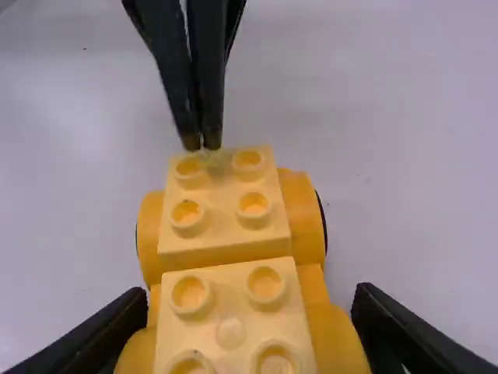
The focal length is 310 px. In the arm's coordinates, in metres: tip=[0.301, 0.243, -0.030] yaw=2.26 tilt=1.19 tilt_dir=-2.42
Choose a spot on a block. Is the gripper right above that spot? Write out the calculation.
Block: at (232, 319)
Where the gripper would land: (252, 302)
Error right in the picture ≈ -0.002 m
Error up in the picture ≈ -0.015 m
Picture right, in the arm's axes = (cos(yaw), sin(yaw)) = (cos(2.26), sin(2.26)) = (-0.636, 0.772)
Picture up, in the arm's axes = (-sin(yaw), cos(yaw)) = (-0.772, -0.636)
Move = error right × picture right + error up × picture up = -0.002 × (-0.636, 0.772) + (-0.015) × (-0.772, -0.636) = (0.013, 0.008) m
New position = tip + move = (0.301, 0.243) + (0.013, 0.008) = (0.314, 0.251) m
Length of the move = √(0.013² + 0.008²) = 0.015 m
Lined up (within 0.02 m)? 0.015 < 0.02, so yes
